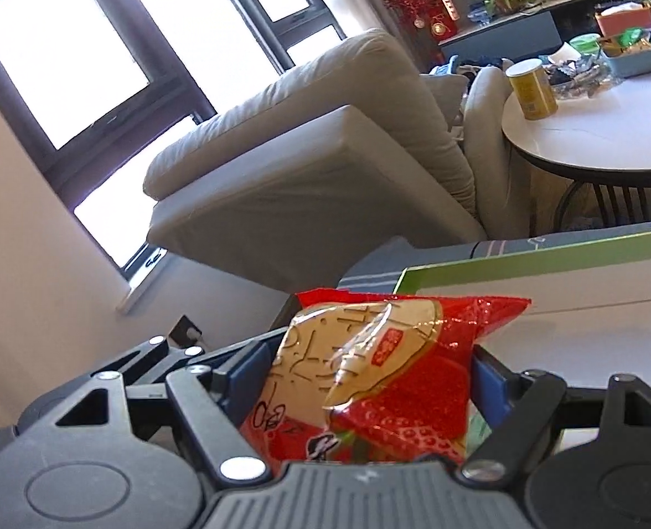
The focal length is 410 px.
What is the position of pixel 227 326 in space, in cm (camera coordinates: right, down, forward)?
(-31.7, 19.8, 128.7)

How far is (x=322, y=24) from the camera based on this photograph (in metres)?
2.036

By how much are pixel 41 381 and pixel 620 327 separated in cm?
113.1

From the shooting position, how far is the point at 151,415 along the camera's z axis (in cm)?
7.9

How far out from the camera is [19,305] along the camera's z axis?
0.812m

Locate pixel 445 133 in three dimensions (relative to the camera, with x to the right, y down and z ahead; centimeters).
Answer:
(18.9, -20.9, 61.1)

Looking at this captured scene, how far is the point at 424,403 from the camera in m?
0.109

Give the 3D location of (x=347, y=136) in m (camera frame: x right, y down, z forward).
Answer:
(0.024, -0.150, 0.467)

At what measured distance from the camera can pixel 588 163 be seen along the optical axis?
0.561m

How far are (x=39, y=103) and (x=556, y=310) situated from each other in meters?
1.372

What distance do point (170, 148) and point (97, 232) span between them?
53.7cm

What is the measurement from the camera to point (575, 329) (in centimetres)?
27.1

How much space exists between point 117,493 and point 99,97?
142.3 cm

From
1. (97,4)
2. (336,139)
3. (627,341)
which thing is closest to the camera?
(627,341)

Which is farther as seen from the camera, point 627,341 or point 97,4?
point 97,4

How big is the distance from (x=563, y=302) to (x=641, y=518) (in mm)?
289

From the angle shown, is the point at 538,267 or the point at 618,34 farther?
the point at 618,34

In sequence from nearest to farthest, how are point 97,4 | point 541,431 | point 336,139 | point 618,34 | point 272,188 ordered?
point 541,431 → point 336,139 → point 272,188 → point 618,34 → point 97,4

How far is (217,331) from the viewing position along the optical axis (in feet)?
4.111

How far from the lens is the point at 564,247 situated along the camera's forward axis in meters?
0.253

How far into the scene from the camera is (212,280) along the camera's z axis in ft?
4.176

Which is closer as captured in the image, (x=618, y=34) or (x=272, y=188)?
(x=272, y=188)

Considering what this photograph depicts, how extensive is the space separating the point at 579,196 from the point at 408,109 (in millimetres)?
873
